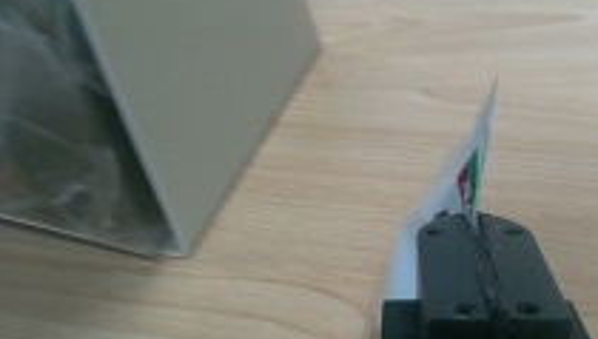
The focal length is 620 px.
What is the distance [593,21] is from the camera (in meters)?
0.246

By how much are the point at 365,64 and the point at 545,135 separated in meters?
0.095

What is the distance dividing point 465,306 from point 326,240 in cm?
12.8

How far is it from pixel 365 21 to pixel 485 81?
0.084 m

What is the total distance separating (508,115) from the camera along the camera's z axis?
0.222 m

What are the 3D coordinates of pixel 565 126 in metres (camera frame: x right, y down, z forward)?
(0.094, -0.016, 0.208)

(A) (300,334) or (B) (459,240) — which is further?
(A) (300,334)

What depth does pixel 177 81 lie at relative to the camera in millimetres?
219

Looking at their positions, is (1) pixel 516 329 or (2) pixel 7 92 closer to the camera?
(1) pixel 516 329

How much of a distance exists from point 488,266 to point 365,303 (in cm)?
9.6

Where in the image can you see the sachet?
(468, 180)

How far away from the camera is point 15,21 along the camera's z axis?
0.180 metres

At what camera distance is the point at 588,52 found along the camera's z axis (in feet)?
0.762

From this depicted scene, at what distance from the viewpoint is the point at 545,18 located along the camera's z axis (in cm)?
25.8

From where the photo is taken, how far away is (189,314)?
0.675ft

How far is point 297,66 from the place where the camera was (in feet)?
0.923

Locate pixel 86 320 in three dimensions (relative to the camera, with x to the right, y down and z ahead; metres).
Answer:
(-0.069, 0.051, 0.220)

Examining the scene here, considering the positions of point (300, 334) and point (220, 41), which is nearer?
point (300, 334)
